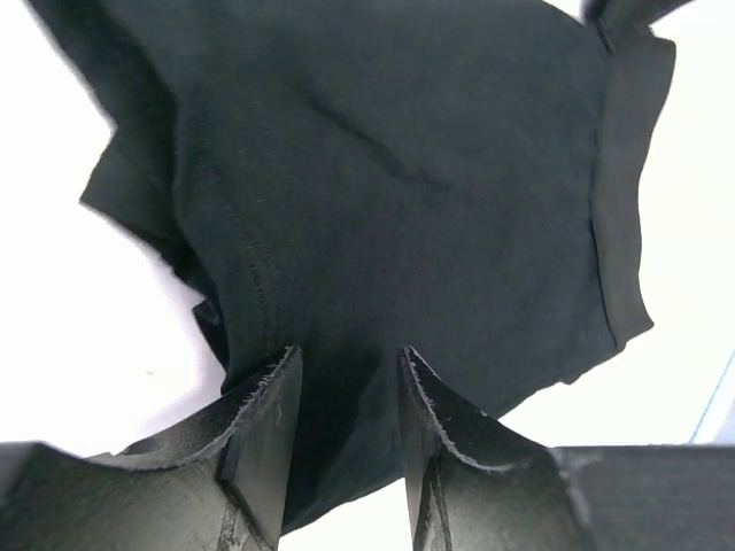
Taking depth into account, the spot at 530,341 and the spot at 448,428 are 13.4 cm apart.
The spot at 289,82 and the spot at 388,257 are 6.5 cm apart.
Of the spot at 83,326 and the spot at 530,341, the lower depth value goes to the spot at 83,326.
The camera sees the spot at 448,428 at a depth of 8.2 cm.
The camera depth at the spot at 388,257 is 16.0 cm.
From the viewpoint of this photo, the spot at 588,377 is 24.3 cm away.
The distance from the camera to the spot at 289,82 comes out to 13.1 cm.
